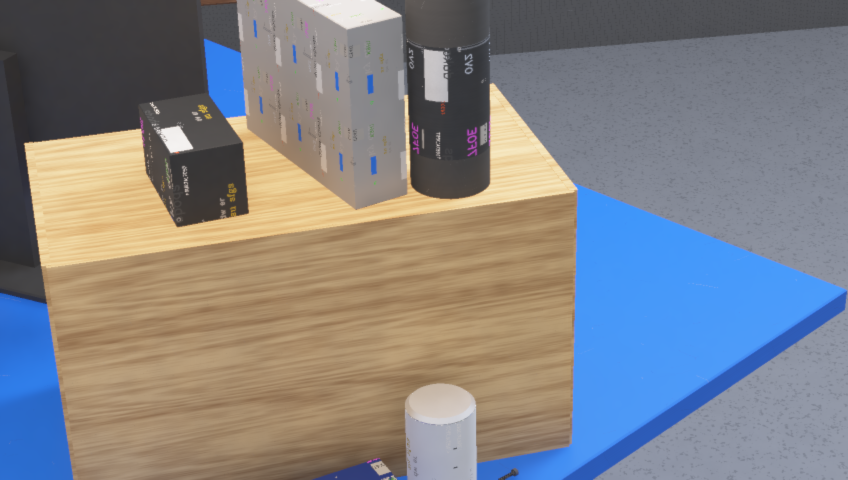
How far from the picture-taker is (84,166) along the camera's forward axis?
5.358 ft

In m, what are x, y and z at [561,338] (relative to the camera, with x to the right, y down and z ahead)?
(0.134, 0.096, 1.631)

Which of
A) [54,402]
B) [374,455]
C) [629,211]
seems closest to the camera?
[374,455]

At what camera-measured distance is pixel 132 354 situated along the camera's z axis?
4.969 feet

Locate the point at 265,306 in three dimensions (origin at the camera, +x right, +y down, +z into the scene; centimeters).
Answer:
(-14.5, 6.1, 152.8)

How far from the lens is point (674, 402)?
1.762 metres

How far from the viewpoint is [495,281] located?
1.581 metres

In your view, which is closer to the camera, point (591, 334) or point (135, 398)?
point (135, 398)

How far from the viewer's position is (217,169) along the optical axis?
4.930 feet

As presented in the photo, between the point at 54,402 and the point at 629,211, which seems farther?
the point at 629,211

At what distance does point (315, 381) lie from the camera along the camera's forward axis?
1.579 meters

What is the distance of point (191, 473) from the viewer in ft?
5.216

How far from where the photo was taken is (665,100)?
14.475 feet

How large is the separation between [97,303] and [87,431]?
13.4cm

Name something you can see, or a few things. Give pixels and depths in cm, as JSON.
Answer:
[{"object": "box", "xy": [194, 159], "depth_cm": 149.0}]

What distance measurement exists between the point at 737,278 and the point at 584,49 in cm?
281.7

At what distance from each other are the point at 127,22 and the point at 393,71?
0.460 metres

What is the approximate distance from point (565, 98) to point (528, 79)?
16.3 cm
